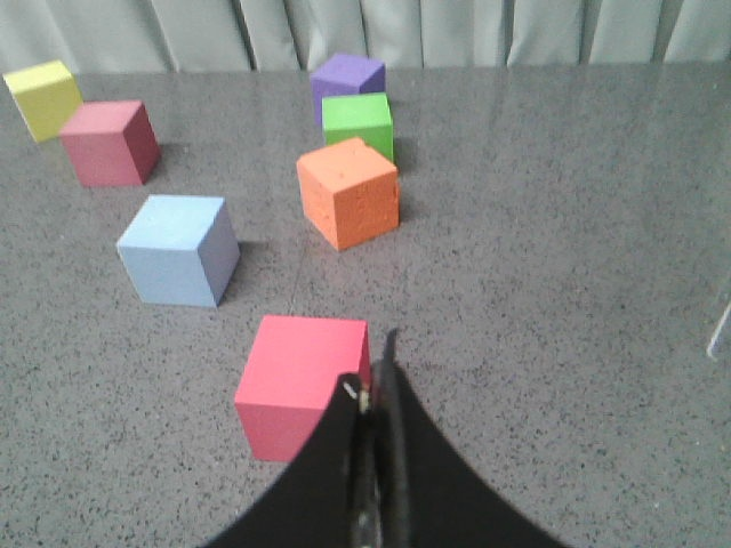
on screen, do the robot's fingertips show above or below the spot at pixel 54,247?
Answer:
below
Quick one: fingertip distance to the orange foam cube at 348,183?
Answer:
0.324 m
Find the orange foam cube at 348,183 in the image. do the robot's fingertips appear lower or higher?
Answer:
lower
